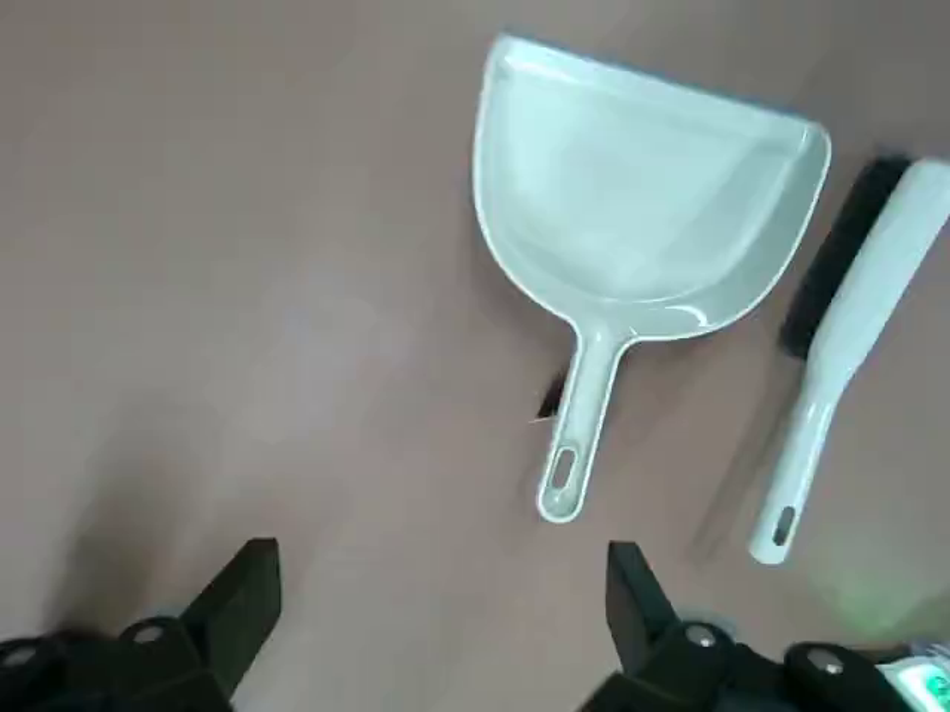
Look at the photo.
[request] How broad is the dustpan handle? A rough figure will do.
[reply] 3 cm
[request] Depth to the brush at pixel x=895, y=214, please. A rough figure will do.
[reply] 35 cm
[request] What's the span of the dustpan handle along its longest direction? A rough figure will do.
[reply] 13 cm
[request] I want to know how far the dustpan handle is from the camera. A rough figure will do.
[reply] 38 cm
